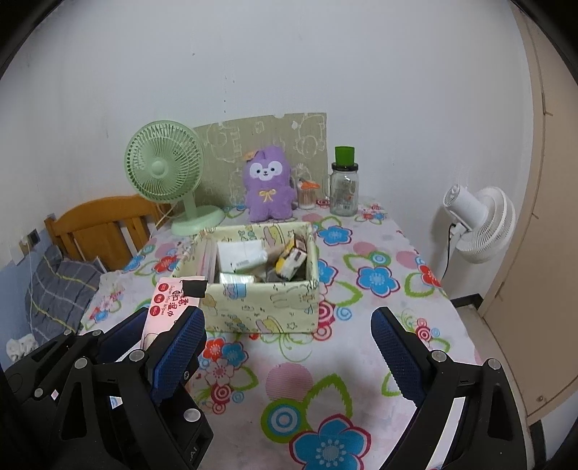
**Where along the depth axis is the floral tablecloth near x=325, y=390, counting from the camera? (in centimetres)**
22.5 centimetres.

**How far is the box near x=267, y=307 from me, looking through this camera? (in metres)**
It's roughly 0.268 metres from the lens.

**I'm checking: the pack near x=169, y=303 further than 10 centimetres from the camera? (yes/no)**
yes

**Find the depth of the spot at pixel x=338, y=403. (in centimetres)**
I'd estimate 20.8 centimetres.

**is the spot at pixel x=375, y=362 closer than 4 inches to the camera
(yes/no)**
no

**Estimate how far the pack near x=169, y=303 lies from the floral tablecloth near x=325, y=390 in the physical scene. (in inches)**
About 8.0 inches, straight-line.

